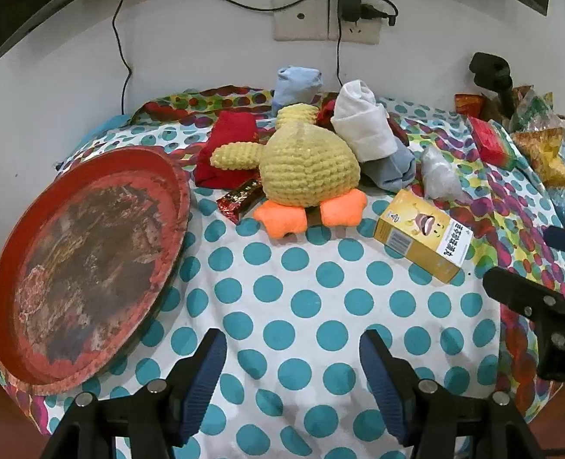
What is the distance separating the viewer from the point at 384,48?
1.163 ft

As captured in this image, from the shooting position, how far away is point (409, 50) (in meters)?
0.35

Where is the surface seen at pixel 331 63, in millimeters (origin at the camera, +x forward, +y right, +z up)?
(386, 79, 286)

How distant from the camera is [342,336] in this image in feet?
0.61

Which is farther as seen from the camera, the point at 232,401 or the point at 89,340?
the point at 89,340

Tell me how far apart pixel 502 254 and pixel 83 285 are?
0.46m

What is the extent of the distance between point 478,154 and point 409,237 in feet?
0.79

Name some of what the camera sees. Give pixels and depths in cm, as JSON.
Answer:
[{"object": "polka-dot cloth", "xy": [305, 299], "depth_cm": 20.7}, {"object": "yellow knitted duck", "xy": [305, 170], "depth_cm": 20.9}, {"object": "small red foil packet", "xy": [240, 198], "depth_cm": 25.6}, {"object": "round red tray", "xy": [79, 266], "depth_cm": 23.9}, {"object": "yellow medicine box", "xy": [424, 237], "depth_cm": 20.3}]

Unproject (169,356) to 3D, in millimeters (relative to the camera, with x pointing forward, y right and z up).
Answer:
(180, -91, -98)

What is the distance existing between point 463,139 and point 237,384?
0.47 m

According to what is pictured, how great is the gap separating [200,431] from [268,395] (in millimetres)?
59

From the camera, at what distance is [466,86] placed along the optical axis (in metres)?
0.38

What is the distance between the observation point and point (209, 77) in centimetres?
39.6

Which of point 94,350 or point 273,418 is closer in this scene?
point 273,418

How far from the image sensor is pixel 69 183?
0.31 m

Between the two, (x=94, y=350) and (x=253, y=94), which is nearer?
(x=94, y=350)

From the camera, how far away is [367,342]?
0.10 meters

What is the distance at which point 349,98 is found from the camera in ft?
0.71
